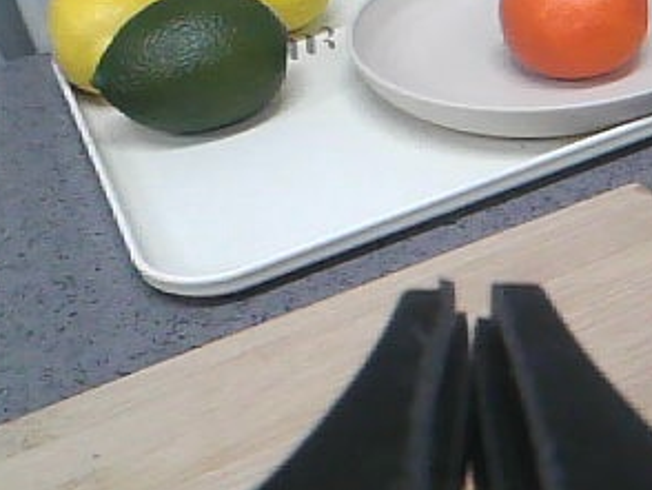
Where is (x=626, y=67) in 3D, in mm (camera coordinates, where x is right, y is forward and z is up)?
(145, 509, 85)

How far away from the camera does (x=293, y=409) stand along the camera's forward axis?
1.131 ft

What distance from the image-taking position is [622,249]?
1.247ft

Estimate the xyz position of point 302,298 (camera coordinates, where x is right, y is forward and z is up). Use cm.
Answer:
(-0.8, 41.1, -1.9)

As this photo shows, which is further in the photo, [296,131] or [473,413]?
[296,131]

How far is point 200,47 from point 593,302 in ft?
0.714

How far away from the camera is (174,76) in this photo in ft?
1.591

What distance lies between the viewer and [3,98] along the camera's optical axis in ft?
1.952

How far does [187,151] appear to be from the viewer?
20.09 inches

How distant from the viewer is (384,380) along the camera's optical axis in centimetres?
10.0

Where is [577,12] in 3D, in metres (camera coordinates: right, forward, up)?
(0.111, 0.467, 0.103)

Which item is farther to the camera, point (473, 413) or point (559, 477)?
point (473, 413)

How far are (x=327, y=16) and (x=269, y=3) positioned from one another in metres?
0.057

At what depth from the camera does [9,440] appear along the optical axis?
0.356 m

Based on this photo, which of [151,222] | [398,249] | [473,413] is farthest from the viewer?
[151,222]

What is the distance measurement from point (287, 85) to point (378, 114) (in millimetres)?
62

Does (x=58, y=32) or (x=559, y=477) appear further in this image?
(x=58, y=32)

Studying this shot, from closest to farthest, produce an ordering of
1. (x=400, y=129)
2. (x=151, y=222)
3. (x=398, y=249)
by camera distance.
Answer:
(x=398, y=249)
(x=151, y=222)
(x=400, y=129)

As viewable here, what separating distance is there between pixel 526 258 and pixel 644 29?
161 mm

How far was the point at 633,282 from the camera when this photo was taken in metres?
0.364

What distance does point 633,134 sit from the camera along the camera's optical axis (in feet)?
1.477

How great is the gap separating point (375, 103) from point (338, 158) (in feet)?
0.168

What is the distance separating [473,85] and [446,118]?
0.184 feet
